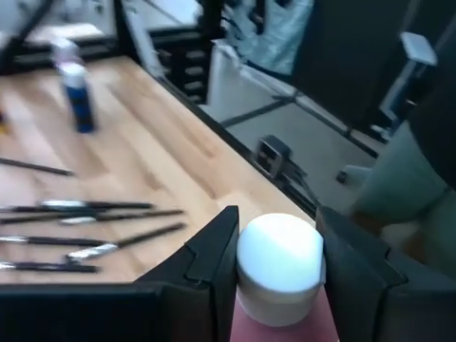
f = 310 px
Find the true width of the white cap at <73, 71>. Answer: 3.0 cm
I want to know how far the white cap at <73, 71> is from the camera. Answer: 42.9 cm
